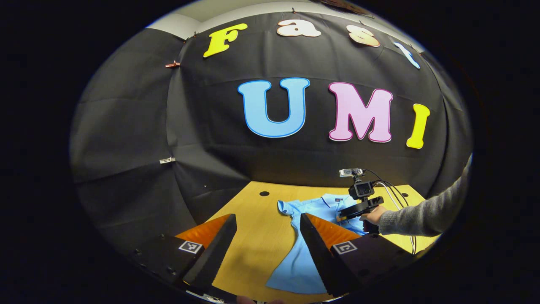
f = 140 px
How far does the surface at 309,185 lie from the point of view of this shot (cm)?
74.9 cm
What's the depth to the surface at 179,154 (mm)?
676 mm
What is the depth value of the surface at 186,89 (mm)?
647 mm
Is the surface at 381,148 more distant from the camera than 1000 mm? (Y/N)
N
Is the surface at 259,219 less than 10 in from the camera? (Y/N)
N
